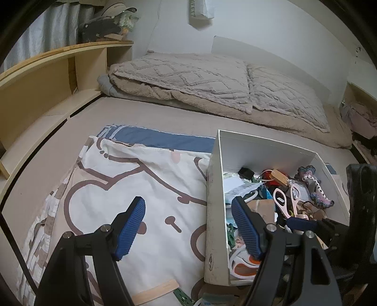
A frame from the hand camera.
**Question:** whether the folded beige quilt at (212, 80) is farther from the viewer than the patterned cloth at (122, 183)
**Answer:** Yep.

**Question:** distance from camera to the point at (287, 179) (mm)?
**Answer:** 297 mm.

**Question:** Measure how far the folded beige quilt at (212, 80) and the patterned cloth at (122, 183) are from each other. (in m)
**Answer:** 0.591 m.

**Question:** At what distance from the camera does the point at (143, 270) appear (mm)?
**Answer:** 171 mm.

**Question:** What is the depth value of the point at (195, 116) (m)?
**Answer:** 0.593 m.

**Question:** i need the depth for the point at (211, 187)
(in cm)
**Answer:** 26.1 cm.

